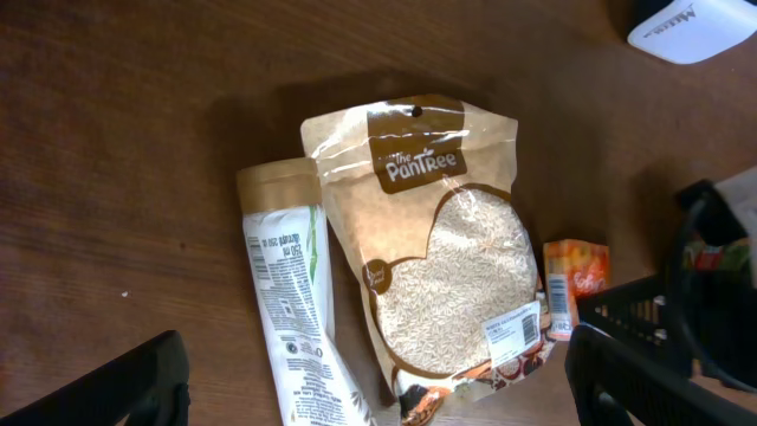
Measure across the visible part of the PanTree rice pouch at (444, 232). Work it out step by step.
Actual size ≈ 22.3 cm
Edge pixels: (398, 100), (498, 388)
Apparent size = sqrt((498 - 398)^2 + (388 - 100)^2) = 305 px
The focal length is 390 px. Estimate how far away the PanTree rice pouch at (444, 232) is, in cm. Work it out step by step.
Depth = focal length * actual size / apparent size = 390 * 22.3 / 305 = 28.5 cm
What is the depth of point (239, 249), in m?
0.249
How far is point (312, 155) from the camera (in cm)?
25.2
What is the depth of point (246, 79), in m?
0.251
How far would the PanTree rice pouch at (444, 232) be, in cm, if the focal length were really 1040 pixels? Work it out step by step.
Depth = focal length * actual size / apparent size = 1040 * 22.3 / 305 = 76.0 cm
